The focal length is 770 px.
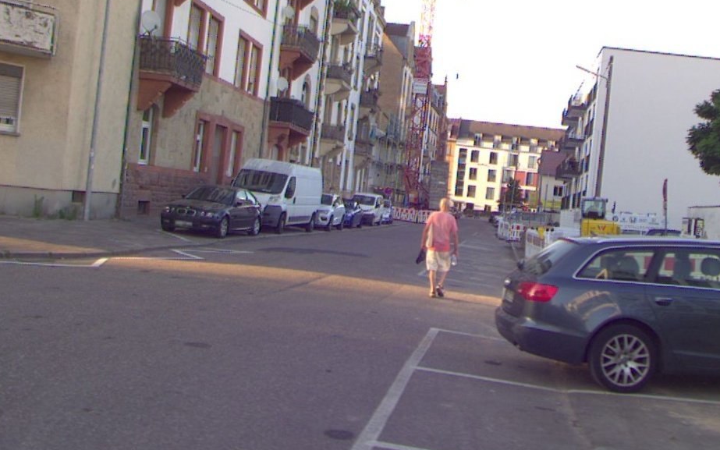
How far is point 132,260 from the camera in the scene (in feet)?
46.6

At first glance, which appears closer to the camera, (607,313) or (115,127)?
(607,313)

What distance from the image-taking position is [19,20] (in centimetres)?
1848

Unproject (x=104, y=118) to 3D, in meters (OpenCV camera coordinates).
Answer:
(-6.99, -2.86, 22.05)

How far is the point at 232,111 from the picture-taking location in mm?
31555

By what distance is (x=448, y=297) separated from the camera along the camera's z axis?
13632 millimetres

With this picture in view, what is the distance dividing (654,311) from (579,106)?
64.8 meters

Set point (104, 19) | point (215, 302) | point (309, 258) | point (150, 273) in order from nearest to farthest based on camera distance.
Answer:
point (215, 302)
point (150, 273)
point (309, 258)
point (104, 19)

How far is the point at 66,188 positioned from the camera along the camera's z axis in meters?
20.7

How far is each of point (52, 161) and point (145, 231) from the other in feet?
9.17

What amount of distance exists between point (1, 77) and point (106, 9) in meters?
3.31

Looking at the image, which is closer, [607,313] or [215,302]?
[607,313]

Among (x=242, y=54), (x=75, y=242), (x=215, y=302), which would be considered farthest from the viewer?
(x=242, y=54)

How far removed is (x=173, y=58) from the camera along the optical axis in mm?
23481

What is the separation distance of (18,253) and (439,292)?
7.03 meters

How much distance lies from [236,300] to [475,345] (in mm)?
3249

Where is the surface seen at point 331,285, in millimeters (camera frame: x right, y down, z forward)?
(-462, 983, 13085)

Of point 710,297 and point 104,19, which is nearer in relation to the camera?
point 710,297

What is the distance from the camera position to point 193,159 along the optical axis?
1115 inches

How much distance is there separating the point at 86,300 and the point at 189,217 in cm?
1190

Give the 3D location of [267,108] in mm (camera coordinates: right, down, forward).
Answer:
(-4124, -5165, 35779)

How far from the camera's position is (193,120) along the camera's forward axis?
2797 centimetres

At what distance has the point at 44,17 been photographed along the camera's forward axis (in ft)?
61.5
